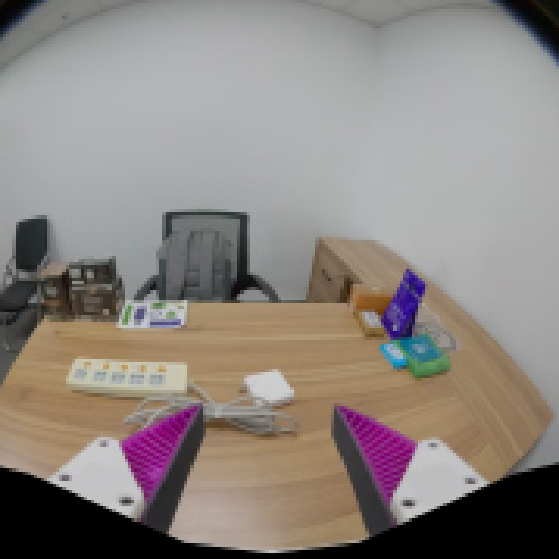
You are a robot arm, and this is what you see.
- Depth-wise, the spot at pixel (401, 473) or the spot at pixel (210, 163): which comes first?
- the spot at pixel (401, 473)
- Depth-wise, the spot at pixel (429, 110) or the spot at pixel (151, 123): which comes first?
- the spot at pixel (429, 110)
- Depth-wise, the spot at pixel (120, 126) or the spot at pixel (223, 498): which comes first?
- the spot at pixel (223, 498)
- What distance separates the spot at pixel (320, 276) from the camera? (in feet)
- 5.1 ft
